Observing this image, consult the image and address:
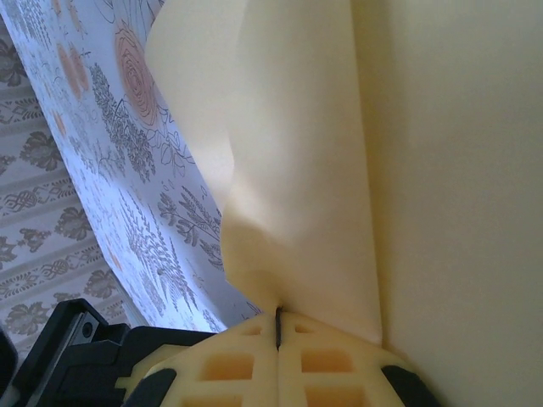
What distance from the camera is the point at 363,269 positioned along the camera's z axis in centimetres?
7.0

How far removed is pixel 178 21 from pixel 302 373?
9.4cm

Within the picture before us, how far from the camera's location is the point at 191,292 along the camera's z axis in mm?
199

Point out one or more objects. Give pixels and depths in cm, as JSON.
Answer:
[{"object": "bench", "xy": [127, 170], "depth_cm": 21.1}, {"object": "sheet", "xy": [297, 170], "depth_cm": 7.2}]

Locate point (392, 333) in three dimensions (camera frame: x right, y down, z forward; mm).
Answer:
(26, 29, 72)

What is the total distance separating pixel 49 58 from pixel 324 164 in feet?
1.079

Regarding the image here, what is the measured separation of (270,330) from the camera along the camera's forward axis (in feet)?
0.257

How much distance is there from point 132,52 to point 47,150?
55.8 centimetres

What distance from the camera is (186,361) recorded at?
65 millimetres

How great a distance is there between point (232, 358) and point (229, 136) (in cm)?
5.6

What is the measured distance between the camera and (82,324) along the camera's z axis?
135 mm

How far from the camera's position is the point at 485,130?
4.3cm

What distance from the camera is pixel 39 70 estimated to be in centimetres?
37.7

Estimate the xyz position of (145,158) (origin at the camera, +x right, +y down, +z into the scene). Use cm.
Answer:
(-6.6, -2.3, 17.0)

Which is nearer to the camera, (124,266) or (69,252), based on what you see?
(124,266)

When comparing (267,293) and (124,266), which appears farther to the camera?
(124,266)

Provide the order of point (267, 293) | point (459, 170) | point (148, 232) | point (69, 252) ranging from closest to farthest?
point (459, 170), point (267, 293), point (148, 232), point (69, 252)

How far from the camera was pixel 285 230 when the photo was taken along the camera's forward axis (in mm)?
81
